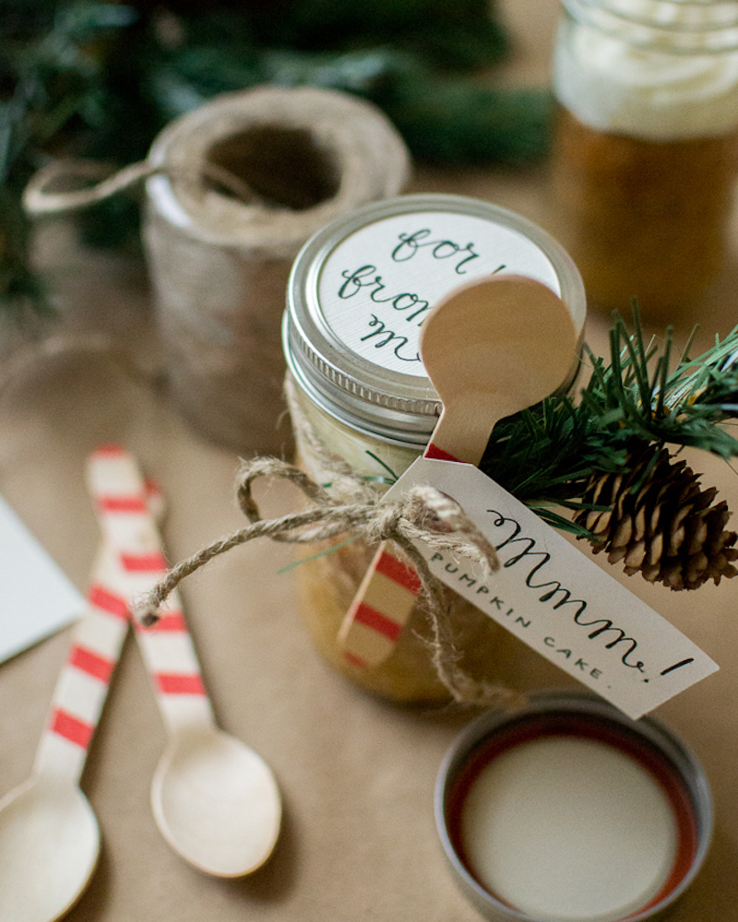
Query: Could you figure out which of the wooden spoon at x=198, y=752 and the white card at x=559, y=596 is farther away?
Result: The wooden spoon.
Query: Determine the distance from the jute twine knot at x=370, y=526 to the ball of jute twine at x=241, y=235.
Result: ~0.126 m.
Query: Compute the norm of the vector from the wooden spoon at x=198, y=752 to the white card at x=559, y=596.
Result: ~0.123 m.
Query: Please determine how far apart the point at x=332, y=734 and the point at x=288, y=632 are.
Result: ~0.038 m.
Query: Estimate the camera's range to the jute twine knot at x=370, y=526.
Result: ~0.285 m.
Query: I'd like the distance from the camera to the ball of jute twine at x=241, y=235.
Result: ~0.376 m.
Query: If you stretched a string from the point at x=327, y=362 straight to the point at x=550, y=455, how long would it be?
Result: ~0.053 m.
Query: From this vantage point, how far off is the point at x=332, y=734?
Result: ~0.372 m.
